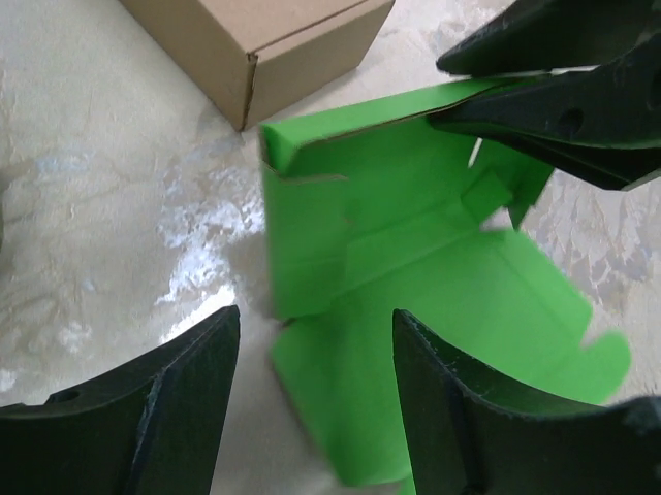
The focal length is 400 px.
Going 120mm along the direction the fingers point: short of the green card still?
=> no
How far apart sideways are the gripper tips and the green card, and in what direction? In millimetres, please. Roughly is fine.
=> From here, 28mm to the right.
How far ahead of the fingertips, along the approach axis, is the box at (258, 56)? In millimetres, please. Roughly is fine.
=> Roughly 87mm ahead of the tips.
sideways move needed to align with the box at (258, 56)? In millimetres, please. Roughly is fine.
=> My estimate is 23mm to the left.
